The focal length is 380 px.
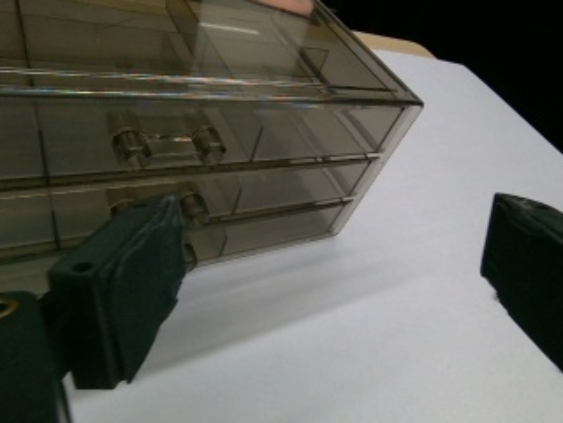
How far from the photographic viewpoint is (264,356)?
180 mm

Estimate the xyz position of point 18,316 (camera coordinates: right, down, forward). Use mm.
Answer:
(-42, 17, 64)

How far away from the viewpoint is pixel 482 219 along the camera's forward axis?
316 mm

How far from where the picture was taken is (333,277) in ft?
0.73

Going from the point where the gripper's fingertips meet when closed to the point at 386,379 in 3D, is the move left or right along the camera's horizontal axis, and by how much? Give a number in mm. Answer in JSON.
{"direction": "right", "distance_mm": 36}

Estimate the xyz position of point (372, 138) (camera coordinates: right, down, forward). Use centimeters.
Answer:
(4.3, -3.4, 17.8)

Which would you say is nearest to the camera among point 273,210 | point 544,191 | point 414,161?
point 273,210

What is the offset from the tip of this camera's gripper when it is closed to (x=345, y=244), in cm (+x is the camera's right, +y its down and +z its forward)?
(2.4, 1.3, 13.1)

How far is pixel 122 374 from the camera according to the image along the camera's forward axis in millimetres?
72

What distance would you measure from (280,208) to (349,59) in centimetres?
8.6

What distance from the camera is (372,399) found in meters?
0.18

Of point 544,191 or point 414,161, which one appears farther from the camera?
point 544,191

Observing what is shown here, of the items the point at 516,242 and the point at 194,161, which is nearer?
the point at 516,242

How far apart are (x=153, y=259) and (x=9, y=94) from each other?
0.06m

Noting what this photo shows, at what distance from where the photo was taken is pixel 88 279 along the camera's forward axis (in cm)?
6.5

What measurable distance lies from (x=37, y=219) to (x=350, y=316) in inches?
6.00

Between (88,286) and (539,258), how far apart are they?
8.4cm

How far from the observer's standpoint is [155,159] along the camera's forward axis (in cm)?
12.4

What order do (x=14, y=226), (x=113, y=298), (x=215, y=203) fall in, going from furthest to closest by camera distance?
1. (x=215, y=203)
2. (x=14, y=226)
3. (x=113, y=298)

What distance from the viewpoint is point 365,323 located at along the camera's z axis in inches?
8.25

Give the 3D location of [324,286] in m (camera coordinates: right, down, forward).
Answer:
(0.025, 0.043, 0.217)

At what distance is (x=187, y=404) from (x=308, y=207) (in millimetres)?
106

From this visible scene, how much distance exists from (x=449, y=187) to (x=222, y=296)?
234mm

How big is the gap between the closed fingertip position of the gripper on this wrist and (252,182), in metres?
0.07

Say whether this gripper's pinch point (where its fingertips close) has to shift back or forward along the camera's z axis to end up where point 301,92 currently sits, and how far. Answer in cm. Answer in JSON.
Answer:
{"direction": "forward", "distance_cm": 3.2}

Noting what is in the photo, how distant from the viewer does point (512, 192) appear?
14.40 inches

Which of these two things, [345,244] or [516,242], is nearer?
[516,242]
